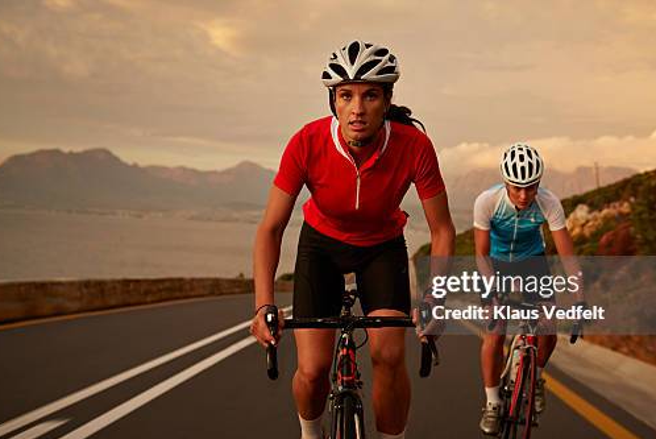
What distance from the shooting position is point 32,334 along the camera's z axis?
37.2 ft

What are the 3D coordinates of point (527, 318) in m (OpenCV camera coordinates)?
(1.38, 0.68, 5.29)

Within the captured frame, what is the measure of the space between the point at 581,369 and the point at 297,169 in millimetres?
6708

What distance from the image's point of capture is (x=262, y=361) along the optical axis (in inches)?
379

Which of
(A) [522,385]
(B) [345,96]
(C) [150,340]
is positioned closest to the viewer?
(B) [345,96]

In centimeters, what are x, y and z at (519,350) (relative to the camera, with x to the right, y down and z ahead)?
(138, 94, 553)

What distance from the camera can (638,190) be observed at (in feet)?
80.0

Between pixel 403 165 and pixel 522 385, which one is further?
pixel 522 385

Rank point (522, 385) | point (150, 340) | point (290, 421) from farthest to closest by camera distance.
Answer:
point (150, 340)
point (290, 421)
point (522, 385)

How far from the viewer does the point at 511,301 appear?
5354 millimetres

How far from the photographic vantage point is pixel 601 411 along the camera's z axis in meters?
6.76

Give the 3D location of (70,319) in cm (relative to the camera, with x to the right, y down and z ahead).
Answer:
(-460, 179, 1384)

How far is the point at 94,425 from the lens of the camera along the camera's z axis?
19.2 ft

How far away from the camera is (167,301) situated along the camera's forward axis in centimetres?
2216

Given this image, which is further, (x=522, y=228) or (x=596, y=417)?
(x=596, y=417)

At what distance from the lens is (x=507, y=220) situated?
217 inches

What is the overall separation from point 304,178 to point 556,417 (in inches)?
155

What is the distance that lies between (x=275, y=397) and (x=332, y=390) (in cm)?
390

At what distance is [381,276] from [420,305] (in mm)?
538

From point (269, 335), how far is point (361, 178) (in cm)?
93

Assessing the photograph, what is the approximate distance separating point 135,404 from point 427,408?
2568 mm

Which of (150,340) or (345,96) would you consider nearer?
(345,96)

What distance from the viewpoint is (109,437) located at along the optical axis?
218 inches
